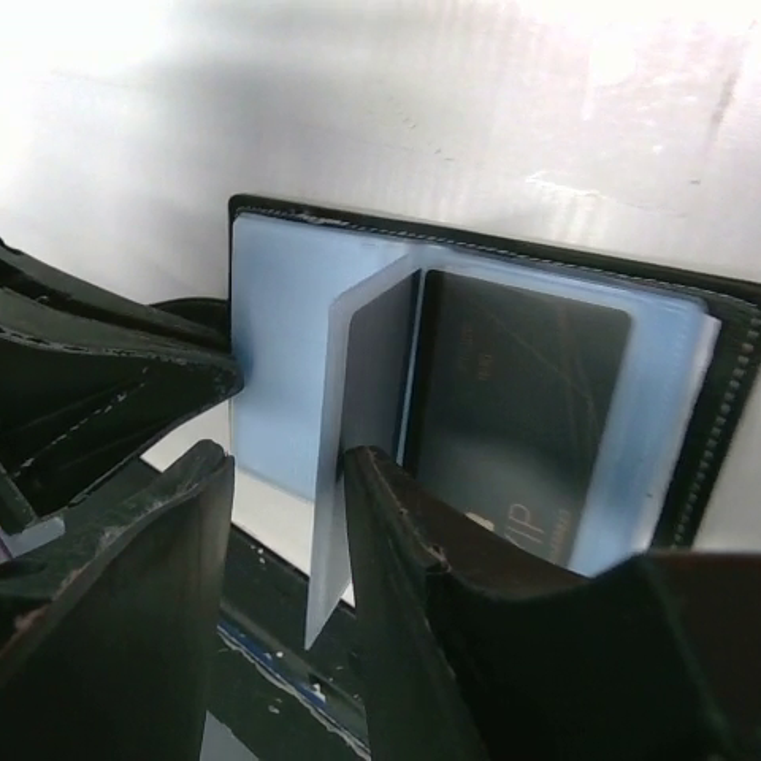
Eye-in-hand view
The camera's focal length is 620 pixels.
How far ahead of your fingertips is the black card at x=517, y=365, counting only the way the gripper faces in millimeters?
24 millimetres

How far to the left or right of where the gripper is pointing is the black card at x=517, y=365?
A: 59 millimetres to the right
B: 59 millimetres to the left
A

